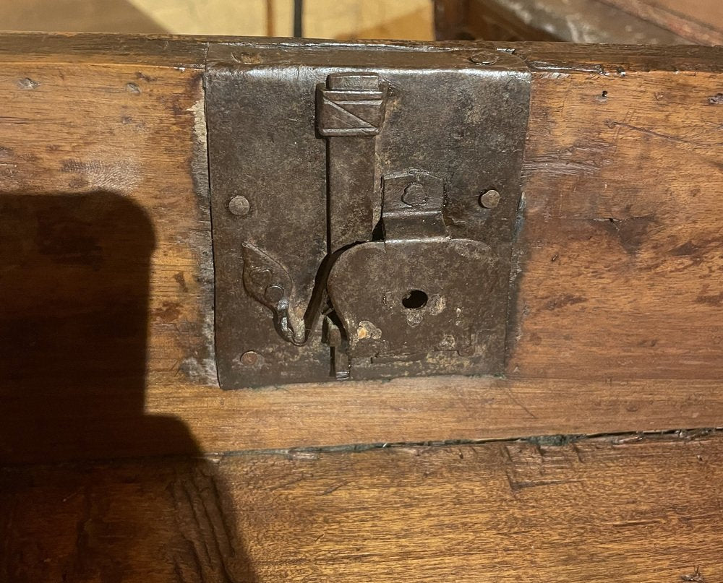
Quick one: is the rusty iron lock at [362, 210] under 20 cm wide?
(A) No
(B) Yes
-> (B) Yes
